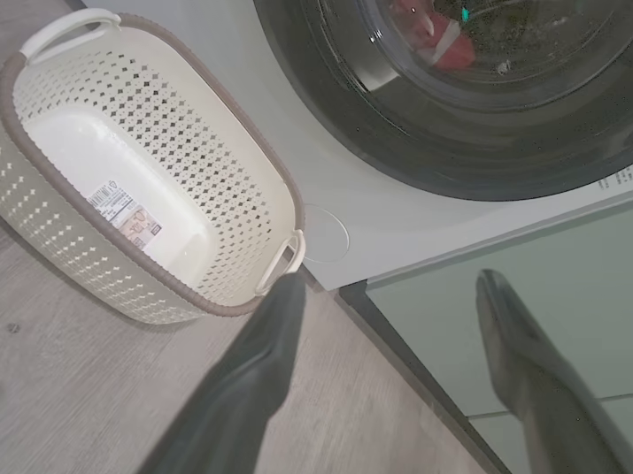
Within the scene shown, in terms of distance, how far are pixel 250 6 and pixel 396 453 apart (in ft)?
2.625

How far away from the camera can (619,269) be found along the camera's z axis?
0.573 m

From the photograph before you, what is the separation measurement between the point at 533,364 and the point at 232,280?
52.9 cm

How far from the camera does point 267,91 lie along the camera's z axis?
0.602 m

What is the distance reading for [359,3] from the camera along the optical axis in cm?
50.3

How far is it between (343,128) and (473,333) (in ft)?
1.495

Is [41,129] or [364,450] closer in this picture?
[41,129]

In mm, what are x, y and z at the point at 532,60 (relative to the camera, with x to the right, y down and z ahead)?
(262, -219, 500)

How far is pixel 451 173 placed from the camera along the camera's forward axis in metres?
0.522

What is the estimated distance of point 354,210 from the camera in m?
0.665

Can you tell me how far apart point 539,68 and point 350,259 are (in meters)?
0.400

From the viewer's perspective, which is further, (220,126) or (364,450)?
(364,450)

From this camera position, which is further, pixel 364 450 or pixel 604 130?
pixel 364 450

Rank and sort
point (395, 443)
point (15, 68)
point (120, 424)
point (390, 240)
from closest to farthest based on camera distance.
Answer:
point (15, 68) → point (120, 424) → point (390, 240) → point (395, 443)

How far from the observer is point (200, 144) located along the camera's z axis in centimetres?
62.3

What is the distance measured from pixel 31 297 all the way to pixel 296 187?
317mm

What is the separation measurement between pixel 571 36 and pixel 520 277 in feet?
1.148

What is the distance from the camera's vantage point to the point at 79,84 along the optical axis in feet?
1.840

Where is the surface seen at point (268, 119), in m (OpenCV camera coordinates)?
(-0.062, -0.160, 0.626)

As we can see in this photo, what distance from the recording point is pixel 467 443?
1062mm

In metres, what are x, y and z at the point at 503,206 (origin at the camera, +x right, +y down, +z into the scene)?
(0.256, -0.044, 0.565)

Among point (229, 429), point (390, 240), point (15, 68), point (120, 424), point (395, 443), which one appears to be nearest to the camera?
point (229, 429)

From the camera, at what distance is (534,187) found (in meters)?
0.485
